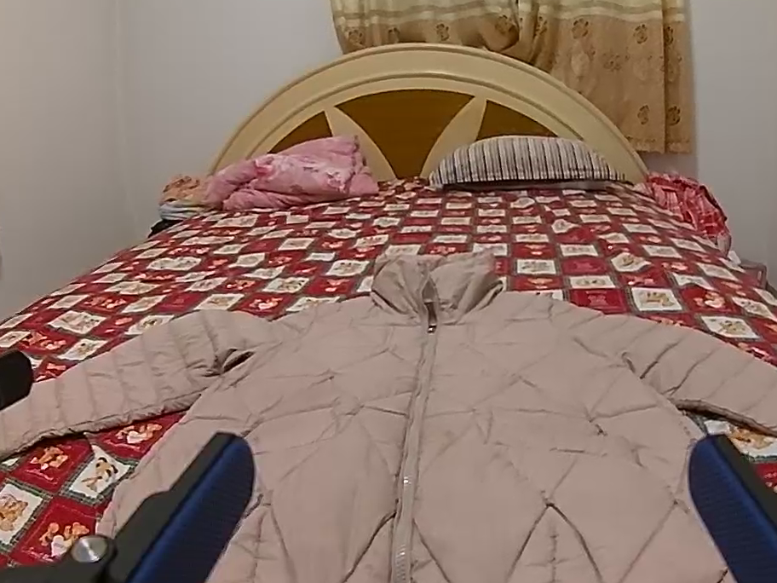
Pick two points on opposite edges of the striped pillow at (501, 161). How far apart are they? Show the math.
Physical size: about 52.2 cm
Opposite edges: (440, 163), (603, 158)
Size in the image = sqrt((603 - 440)^2 + (163 - 158)^2) = 163 px
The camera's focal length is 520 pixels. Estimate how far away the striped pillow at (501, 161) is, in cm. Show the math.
Depth = focal length * physical size / size in the image = 520 * 52.2 / 163 = 166.5 cm
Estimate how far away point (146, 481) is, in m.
0.348
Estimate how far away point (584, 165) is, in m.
1.606
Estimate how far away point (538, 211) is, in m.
1.395
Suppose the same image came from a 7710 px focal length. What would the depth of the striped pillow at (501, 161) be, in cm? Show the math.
Depth = focal length * physical size / size in the image = 7710 * 52.2 / 163 = 2469.1 cm
